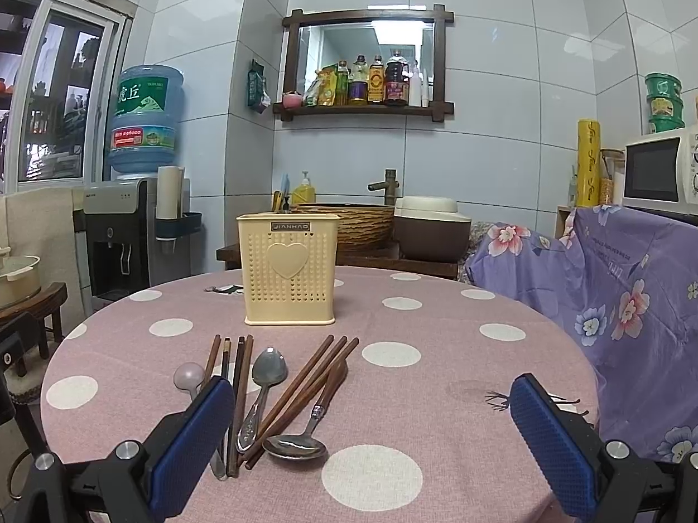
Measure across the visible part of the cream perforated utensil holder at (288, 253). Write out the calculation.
Physical size ≈ 12.8 cm
Edge pixels: (242, 269), (333, 269)
Apparent size = 333 - 242 = 91 px
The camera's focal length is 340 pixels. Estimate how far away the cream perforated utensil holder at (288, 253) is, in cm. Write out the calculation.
Depth = focal length · physical size / apparent size = 340 · 12.8 / 91 = 47.8 cm
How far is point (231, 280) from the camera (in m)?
0.70
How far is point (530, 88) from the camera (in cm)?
121.5
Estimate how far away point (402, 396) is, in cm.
32.0
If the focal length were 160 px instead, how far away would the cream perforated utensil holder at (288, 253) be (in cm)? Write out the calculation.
Depth = focal length · physical size / apparent size = 160 · 12.8 / 91 = 22.5 cm
